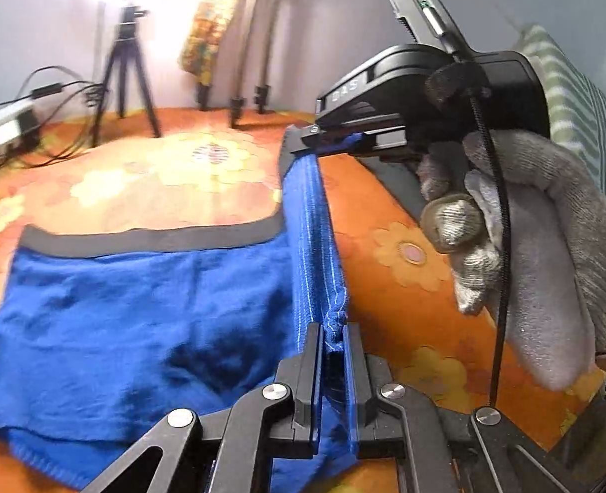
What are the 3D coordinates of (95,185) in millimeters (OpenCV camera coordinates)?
(-255, -75, 307)

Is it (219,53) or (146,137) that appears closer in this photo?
(146,137)

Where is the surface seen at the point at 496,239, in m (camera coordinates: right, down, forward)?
(0.085, -0.003, 0.116)

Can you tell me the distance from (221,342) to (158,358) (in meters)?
0.045

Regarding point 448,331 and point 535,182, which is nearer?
point 535,182

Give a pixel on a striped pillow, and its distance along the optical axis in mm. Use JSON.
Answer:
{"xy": [574, 111], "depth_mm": 435}

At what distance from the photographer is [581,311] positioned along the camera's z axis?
0.301 ft

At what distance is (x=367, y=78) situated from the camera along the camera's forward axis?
5.06 inches

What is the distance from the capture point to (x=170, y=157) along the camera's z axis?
0.371m

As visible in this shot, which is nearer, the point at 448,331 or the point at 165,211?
the point at 448,331

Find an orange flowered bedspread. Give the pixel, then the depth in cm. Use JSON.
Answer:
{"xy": [150, 181], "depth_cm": 32.9}

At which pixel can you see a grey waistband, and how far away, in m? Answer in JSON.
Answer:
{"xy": [150, 236], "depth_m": 0.267}

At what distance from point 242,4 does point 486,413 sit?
1.788 feet

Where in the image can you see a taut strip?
(314, 241)

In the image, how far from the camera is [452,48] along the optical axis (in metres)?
0.108

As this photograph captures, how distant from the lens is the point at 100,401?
151mm

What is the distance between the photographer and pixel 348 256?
0.309m

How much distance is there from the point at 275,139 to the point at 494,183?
15.35 inches

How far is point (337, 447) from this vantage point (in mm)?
169

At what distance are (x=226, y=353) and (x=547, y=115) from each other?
0.733ft

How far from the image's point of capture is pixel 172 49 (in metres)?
0.408
